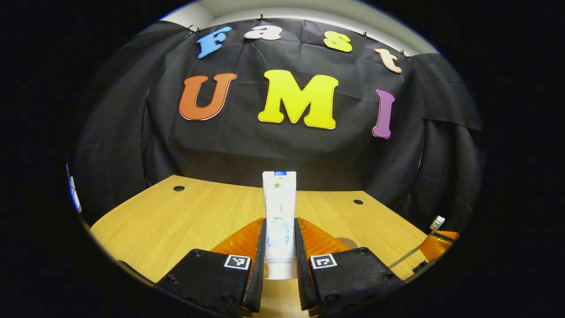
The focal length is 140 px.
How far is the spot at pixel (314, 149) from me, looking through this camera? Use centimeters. 61.9 centimeters
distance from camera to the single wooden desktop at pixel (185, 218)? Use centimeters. 30.2 centimeters
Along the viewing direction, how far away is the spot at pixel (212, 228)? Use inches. 11.8 inches
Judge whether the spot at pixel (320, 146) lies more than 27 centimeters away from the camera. Yep
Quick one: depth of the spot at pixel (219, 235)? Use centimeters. 28.0 centimeters
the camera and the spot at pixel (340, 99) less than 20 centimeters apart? Nope
